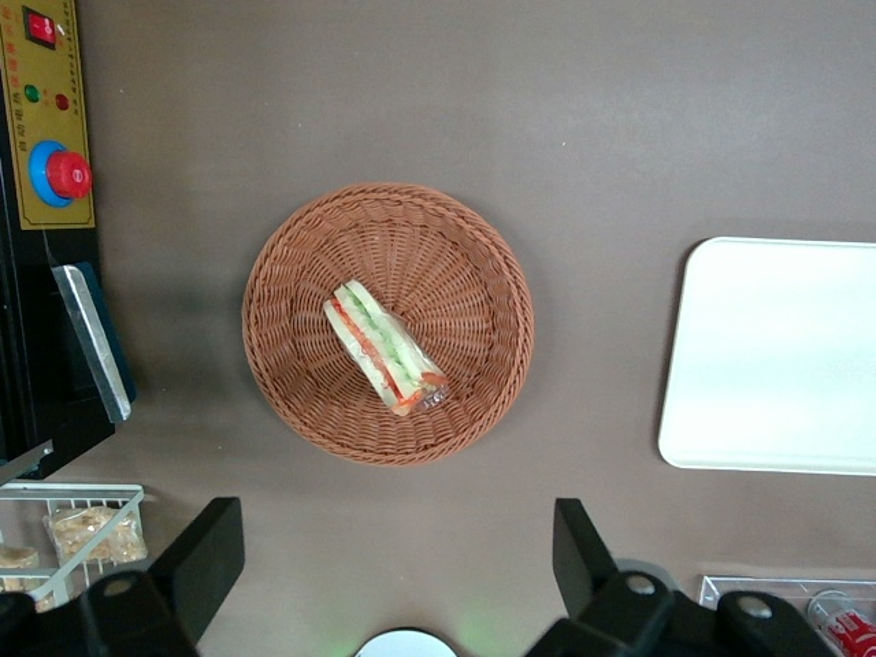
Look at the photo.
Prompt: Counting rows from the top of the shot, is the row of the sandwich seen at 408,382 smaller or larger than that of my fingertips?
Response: smaller

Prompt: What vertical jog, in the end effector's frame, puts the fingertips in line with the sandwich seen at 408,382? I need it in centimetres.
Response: 4.1cm down

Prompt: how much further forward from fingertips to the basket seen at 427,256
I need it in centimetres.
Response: 40.5cm

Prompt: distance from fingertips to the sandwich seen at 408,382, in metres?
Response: 0.313m

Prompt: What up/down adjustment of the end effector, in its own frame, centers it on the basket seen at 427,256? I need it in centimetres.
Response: 6.8cm up

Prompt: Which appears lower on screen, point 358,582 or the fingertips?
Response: point 358,582

